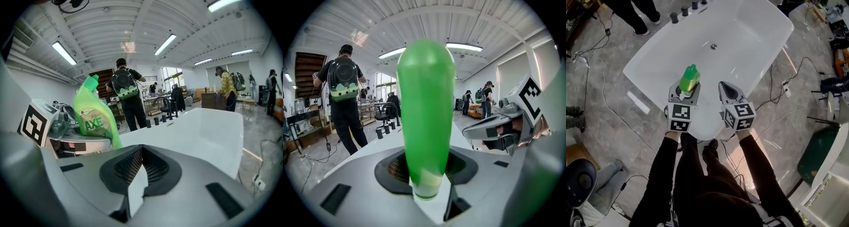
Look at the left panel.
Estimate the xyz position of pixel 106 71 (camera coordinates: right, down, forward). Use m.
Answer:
(-1.874, -2.253, 3.054)

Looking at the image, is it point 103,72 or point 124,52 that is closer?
point 124,52

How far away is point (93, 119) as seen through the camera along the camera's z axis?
12.7 centimetres

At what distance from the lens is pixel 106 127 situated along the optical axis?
0.140 m

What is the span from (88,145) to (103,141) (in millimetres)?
31

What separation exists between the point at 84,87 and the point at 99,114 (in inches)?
2.94

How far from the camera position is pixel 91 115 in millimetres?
125

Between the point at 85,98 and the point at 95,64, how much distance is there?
371.8 centimetres

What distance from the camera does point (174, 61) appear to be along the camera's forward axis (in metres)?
3.225

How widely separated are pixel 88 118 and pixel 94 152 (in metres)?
0.071

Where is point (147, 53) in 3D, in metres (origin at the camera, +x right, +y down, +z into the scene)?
(0.257, -2.654, 2.361)

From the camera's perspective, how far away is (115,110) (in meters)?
2.959

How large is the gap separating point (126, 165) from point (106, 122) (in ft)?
0.338

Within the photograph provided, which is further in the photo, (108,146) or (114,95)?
(114,95)

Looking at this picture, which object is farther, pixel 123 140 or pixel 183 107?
pixel 183 107

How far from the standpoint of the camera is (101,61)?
233.2cm

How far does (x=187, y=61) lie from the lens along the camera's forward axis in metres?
3.068

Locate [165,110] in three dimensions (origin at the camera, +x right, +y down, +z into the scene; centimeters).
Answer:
(67.7, -8.8, 184.6)

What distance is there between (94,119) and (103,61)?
11.882ft

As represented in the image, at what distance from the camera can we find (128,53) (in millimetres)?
2036

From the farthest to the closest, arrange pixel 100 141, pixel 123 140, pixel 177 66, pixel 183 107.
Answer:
pixel 177 66
pixel 183 107
pixel 123 140
pixel 100 141

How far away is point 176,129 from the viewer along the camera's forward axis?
29.21 inches

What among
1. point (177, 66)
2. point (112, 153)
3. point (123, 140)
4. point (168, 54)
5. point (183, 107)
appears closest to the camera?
point (112, 153)
